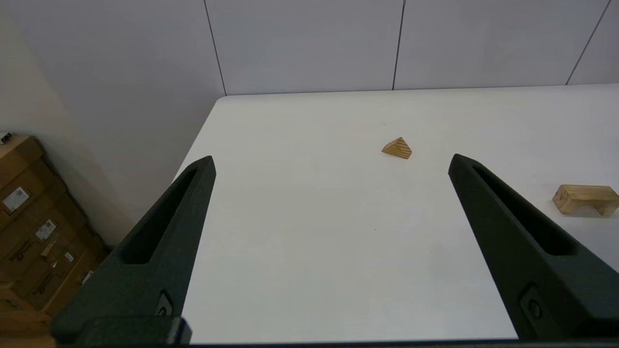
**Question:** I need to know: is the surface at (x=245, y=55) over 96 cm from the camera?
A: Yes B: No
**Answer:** B

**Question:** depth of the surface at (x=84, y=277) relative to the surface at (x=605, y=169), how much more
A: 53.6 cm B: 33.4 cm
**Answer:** A

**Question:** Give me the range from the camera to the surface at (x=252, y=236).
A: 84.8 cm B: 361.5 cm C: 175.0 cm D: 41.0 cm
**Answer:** D

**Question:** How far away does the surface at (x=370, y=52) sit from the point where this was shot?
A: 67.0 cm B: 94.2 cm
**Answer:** A

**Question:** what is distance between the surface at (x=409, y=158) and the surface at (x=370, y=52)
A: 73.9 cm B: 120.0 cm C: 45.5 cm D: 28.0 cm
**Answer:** D

